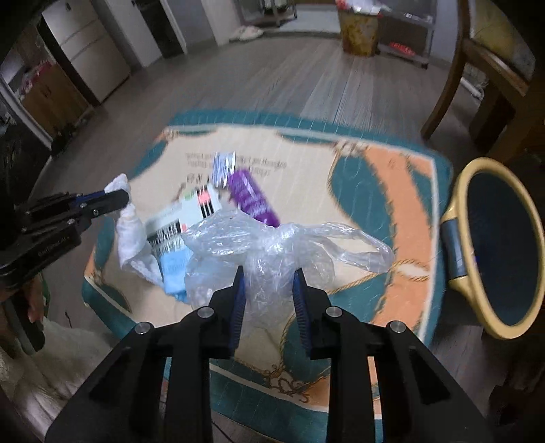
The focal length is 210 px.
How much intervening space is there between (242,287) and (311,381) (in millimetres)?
141

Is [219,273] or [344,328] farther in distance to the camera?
[219,273]

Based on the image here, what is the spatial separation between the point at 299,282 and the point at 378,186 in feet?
0.61

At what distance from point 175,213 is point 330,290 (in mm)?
204

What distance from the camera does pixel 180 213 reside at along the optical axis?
24.5 cm

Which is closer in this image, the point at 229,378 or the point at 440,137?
the point at 229,378

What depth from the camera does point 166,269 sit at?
0.19 meters

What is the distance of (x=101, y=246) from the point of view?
27.4 centimetres

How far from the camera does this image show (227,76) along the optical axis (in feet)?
2.91

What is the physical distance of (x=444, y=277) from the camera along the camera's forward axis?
16.5 centimetres

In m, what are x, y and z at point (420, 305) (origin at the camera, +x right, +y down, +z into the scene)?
(0.155, 0.086, 0.163)

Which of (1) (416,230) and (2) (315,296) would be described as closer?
(2) (315,296)

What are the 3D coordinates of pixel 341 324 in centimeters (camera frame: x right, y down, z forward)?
(2.7, 3.8, 6.8)

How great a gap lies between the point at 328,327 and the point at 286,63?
3.810 feet

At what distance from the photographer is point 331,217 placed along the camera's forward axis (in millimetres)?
227

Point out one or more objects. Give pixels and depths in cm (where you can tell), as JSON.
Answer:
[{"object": "stool cushion", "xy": [385, 191], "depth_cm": 22.4}, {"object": "bin", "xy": [456, 235]}, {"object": "wrinkled clear plastic bag", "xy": [268, 252]}, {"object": "pale blue packet", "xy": [175, 269], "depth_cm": 19.4}]

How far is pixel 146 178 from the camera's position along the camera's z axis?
0.31m

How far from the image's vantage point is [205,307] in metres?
0.08
